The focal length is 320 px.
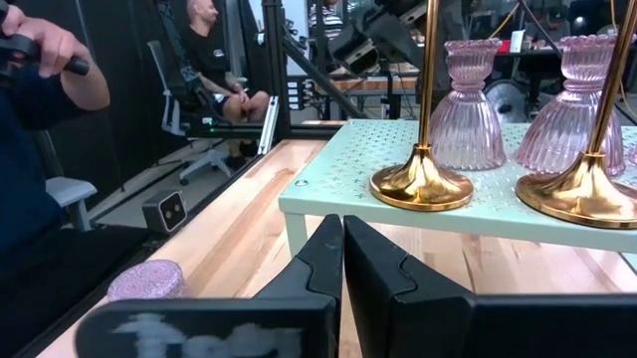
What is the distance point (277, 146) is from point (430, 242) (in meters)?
0.46

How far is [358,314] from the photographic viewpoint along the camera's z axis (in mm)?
86

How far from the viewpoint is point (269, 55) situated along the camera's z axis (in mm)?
737

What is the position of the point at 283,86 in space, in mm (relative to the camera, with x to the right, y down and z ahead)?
(-79, -216, 765)

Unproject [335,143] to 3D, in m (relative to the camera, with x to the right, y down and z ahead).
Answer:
(0.019, -0.033, 0.317)

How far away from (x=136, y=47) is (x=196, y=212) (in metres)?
2.78

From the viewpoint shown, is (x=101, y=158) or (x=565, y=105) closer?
(x=565, y=105)

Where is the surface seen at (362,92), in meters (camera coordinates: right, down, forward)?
(0.247, -0.456, 1.744)

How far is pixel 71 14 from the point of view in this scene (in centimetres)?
204.1

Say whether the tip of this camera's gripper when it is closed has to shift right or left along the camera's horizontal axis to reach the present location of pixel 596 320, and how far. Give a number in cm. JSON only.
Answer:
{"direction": "right", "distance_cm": 2.0}

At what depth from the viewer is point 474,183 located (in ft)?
0.73

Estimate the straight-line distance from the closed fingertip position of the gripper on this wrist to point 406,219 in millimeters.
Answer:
97

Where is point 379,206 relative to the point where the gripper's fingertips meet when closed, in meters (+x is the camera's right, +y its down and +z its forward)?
(0.028, -0.001, 0.091)

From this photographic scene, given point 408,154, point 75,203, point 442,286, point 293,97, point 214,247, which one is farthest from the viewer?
point 293,97

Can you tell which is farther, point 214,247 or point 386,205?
point 214,247

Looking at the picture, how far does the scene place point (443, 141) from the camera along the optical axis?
0.25 metres

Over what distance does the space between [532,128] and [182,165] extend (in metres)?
3.17

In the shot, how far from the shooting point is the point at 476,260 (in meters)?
0.35

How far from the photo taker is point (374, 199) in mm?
209

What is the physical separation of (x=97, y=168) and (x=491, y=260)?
8.854 feet

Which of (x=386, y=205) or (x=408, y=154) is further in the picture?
(x=408, y=154)

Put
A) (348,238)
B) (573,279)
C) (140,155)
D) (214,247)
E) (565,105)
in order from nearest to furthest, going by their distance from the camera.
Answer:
(348,238), (565,105), (573,279), (214,247), (140,155)

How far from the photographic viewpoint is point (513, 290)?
30.8cm

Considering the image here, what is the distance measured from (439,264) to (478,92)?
192 millimetres

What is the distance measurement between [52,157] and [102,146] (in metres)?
0.45

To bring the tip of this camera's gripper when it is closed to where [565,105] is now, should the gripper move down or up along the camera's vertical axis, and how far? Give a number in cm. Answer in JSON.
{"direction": "up", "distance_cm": 6.9}

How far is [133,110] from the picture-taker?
268.4 cm
